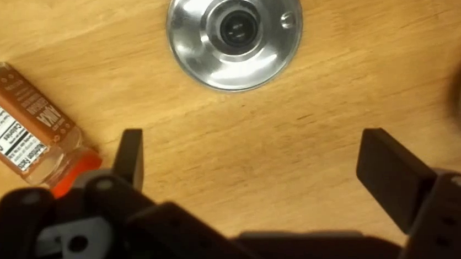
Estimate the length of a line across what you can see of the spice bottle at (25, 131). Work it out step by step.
Physical size ≈ 5.5 cm
Edge pixels: (1, 160), (51, 102)
Apparent size = √((51 - 1)² + (160 - 102)²) = 77 px
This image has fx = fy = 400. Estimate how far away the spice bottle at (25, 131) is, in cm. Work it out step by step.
Depth = focal length × physical size / apparent size = 400 × 5.5 / 77 = 28.6 cm
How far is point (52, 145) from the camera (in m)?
0.28
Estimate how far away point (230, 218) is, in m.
0.34
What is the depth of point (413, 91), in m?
0.31
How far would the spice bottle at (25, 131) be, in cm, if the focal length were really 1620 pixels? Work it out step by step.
Depth = focal length × physical size / apparent size = 1620 × 5.5 / 77 = 115.7 cm
